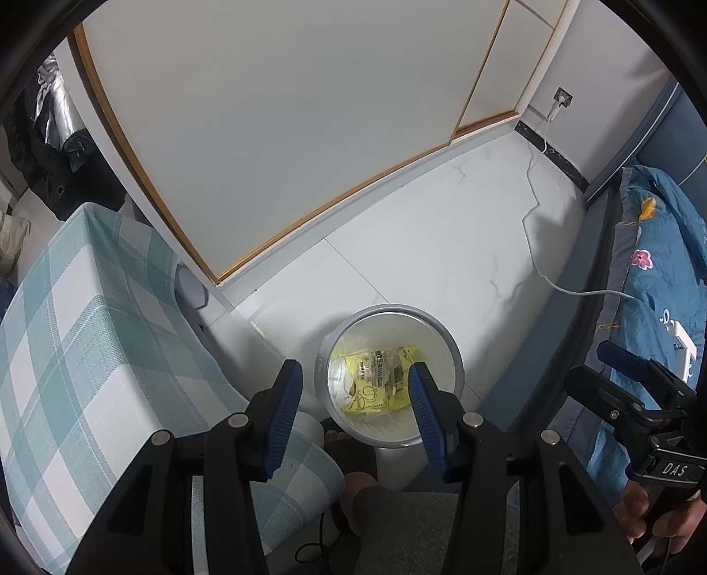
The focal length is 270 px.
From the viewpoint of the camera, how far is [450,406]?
86 millimetres

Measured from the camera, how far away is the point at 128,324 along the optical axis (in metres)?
0.15

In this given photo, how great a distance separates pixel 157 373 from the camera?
154mm

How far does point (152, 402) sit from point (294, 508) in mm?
130

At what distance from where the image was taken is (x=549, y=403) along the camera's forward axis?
31.1 cm

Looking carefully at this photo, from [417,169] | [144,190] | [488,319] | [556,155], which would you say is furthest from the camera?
[556,155]

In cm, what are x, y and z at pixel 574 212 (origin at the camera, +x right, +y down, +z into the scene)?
(99.0, -39.5, 86.9)

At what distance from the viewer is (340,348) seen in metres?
0.39

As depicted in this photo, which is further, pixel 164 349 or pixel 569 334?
pixel 569 334

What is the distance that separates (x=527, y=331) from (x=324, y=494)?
689 mm

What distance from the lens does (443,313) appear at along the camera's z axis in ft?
2.14

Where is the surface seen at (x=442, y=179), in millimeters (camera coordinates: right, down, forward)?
(301, -408, 812)

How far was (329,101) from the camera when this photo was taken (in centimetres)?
32.0

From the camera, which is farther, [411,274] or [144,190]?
[411,274]

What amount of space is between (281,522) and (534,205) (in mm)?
1151

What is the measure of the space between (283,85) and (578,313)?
2.065 feet

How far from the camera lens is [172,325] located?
25.4 centimetres
